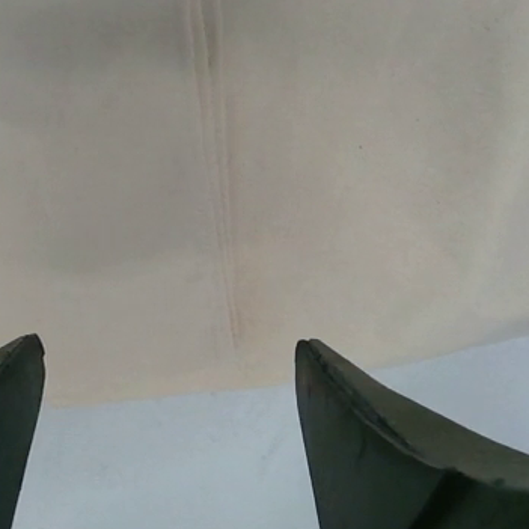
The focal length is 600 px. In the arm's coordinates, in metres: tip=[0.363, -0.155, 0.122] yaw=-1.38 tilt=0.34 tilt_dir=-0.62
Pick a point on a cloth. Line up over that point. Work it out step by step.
Cloth: at (180, 145)
Spot straight below the gripper: (115, 163)
Gap right in the picture ≈ 0.025 m
Gap up in the picture ≈ 0.005 m
Picture right, in the arm's axes = (cos(yaw), sin(yaw)) = (cos(-1.38), sin(-1.38)) = (0.190, -0.982)
Picture up, in the arm's axes = (-sin(yaw), cos(yaw)) = (0.982, 0.190)
Move = gap right * picture right + gap up * picture up = 0.025 * (0.190, -0.982) + 0.005 * (0.982, 0.190) = (0.010, -0.024) m
Goal = tip + move = (0.363, -0.155) + (0.010, -0.024) = (0.373, -0.179) m
Distance to move = sqrt(0.010^2 + (-0.024)^2) = 0.026 m
Already lined up (within 0.02 m)? 0.026 >= 0.02, so no
